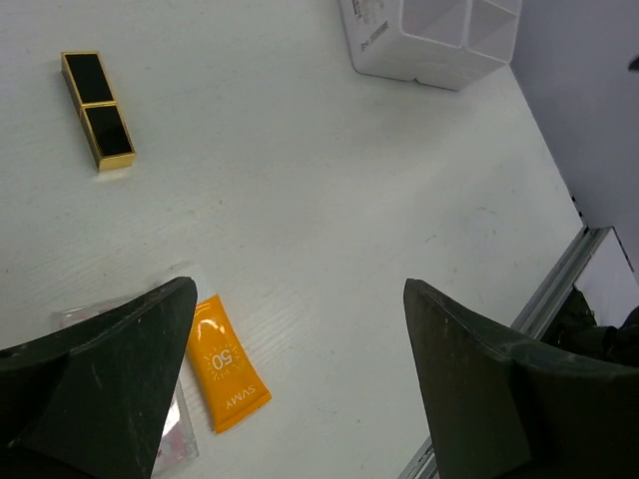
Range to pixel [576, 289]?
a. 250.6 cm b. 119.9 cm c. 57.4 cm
c
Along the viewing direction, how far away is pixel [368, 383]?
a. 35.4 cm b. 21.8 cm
a
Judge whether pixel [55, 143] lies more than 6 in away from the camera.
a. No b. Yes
b
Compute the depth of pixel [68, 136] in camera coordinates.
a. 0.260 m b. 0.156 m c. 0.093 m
a
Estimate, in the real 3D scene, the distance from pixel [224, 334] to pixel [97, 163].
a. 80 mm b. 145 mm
b
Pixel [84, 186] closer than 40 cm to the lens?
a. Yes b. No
a
